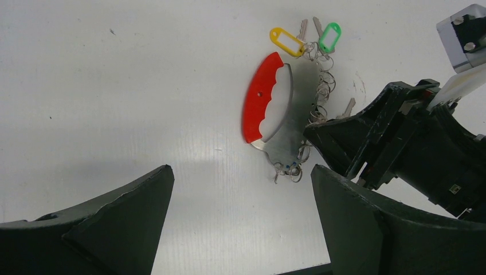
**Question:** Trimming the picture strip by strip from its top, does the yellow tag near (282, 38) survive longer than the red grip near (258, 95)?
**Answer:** no

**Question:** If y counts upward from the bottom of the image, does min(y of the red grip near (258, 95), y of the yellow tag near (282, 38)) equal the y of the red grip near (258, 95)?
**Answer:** yes

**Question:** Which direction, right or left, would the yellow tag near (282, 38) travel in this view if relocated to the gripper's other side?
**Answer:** left

